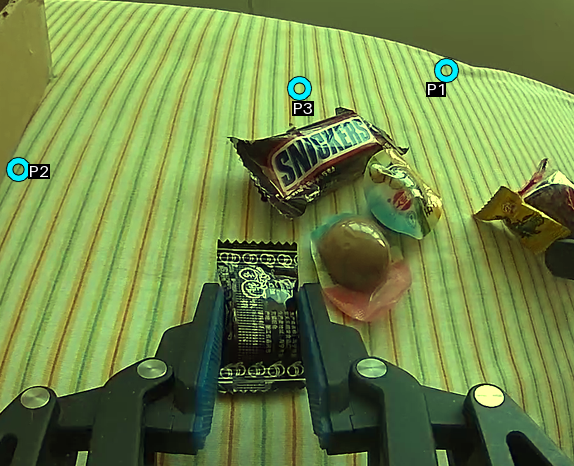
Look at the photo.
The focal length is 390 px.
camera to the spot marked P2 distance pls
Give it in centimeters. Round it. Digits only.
14
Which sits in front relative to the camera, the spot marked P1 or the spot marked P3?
spot marked P3
